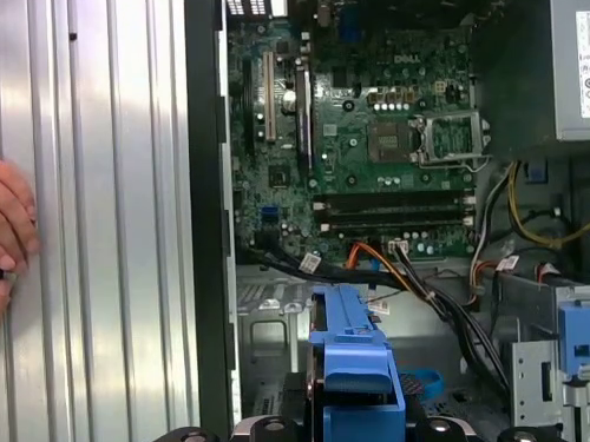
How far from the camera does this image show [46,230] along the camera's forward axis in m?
0.490

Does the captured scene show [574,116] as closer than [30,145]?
Yes

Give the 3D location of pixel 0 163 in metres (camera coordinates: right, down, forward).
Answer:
(-0.292, -0.057, 0.474)

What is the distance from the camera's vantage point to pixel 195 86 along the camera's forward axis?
312 millimetres

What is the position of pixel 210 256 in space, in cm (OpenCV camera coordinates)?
(-5.5, 2.3, 31.1)

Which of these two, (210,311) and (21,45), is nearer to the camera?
(210,311)

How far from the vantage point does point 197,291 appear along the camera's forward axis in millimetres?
311

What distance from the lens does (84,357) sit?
0.488 m

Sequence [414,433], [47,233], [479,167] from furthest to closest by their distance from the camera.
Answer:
1. [47,233]
2. [479,167]
3. [414,433]

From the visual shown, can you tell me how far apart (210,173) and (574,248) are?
0.369 m

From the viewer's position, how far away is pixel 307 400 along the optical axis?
0.134 m

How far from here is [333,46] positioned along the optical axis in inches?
18.51

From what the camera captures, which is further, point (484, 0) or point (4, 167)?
point (4, 167)

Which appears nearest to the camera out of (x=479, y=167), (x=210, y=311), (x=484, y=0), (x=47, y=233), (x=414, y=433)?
(x=414, y=433)

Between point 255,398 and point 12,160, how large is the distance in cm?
34.8

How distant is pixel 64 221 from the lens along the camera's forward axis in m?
0.490

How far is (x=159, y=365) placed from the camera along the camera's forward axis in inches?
19.20

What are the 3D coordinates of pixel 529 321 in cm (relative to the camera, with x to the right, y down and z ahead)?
(18.7, 8.0, 36.3)

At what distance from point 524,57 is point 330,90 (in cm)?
18.1

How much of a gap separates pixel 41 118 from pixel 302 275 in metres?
0.319

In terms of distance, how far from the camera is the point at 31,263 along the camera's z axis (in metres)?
0.489

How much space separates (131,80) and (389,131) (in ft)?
0.890

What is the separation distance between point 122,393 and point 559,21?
1.694 ft
